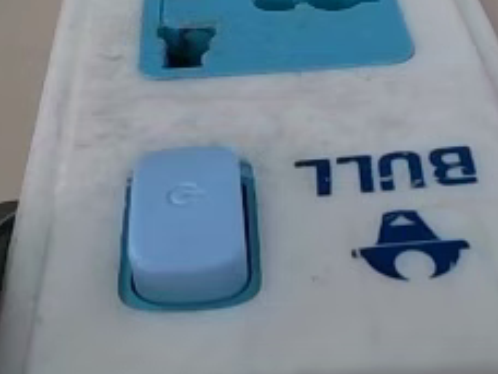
If I'm facing the camera, should I look to my left or right of the power strip to find the switch?
Answer:
right
Going to the power strip after the switch, would the gripper head right or left?
Answer:
right
